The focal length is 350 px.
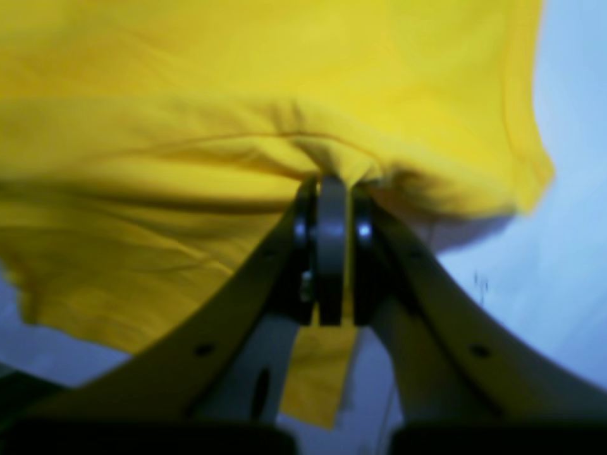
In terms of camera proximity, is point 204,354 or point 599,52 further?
point 599,52

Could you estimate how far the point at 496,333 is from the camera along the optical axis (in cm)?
5.7

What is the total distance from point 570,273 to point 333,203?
17.6 centimetres

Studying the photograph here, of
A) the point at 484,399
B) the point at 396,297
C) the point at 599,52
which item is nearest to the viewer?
the point at 484,399

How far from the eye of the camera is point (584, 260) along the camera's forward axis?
185 millimetres

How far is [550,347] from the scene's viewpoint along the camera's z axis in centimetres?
18.8

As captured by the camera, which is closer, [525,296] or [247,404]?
[247,404]

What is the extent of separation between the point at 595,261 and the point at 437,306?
0.187m

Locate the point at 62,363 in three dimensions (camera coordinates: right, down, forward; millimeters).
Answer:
(-155, 89, 242)

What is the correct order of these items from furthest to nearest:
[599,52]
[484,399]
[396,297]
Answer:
1. [599,52]
2. [396,297]
3. [484,399]

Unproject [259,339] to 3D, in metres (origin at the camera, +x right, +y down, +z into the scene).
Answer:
(-0.008, 0.021, 0.067)

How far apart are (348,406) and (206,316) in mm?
172

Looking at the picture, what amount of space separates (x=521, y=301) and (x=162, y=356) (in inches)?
7.97

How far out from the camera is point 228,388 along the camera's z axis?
0.056m

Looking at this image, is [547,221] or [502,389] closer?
[502,389]

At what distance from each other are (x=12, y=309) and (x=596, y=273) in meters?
0.368

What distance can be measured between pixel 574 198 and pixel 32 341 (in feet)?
1.153

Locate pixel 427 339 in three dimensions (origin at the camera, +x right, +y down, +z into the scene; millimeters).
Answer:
(23, 21, 62)

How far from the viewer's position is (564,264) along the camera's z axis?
187 millimetres

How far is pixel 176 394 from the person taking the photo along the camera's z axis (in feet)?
0.164

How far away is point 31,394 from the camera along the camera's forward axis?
0.361 m

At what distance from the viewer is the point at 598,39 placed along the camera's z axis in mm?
182

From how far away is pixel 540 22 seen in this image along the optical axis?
18.6cm
